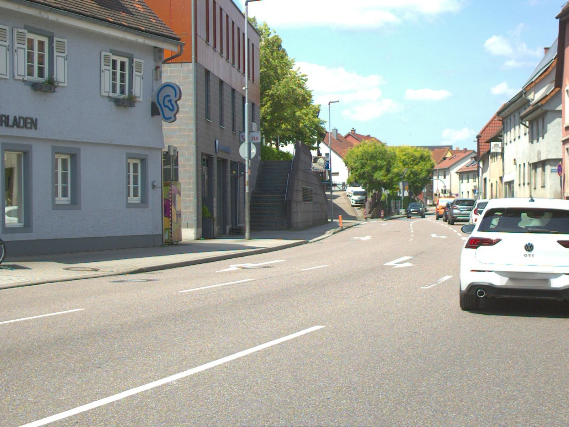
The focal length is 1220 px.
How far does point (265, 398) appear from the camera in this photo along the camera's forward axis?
29.6 ft

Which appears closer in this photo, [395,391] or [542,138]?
[395,391]

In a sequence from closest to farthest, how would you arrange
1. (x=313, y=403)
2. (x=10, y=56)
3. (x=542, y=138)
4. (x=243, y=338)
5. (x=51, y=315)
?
(x=313, y=403) → (x=243, y=338) → (x=51, y=315) → (x=10, y=56) → (x=542, y=138)

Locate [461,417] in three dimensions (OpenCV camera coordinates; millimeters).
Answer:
(1223, 1402, 8410)

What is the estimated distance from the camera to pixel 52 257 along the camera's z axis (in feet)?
93.0

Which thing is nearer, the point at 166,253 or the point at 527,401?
the point at 527,401

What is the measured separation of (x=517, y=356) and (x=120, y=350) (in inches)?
149

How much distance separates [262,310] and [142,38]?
1760 centimetres

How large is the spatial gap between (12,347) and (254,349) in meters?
2.36

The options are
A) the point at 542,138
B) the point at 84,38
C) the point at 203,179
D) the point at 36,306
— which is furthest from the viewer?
the point at 542,138

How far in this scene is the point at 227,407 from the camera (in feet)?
28.8

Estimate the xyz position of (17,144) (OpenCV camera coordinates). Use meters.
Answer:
(-6.06, -1.55, 27.75)

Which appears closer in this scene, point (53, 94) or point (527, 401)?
point (527, 401)

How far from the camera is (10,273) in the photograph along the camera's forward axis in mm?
23653

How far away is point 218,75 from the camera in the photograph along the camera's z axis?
44.2 m

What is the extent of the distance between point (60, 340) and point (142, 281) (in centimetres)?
953

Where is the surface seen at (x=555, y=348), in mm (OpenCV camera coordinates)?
(2734, 1356, 12287)

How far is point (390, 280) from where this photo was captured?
20911 millimetres

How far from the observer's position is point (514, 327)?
1413 centimetres

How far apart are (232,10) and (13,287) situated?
28161mm

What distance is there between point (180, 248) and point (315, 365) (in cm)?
2268

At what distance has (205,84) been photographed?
136 feet

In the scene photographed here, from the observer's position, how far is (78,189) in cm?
3042
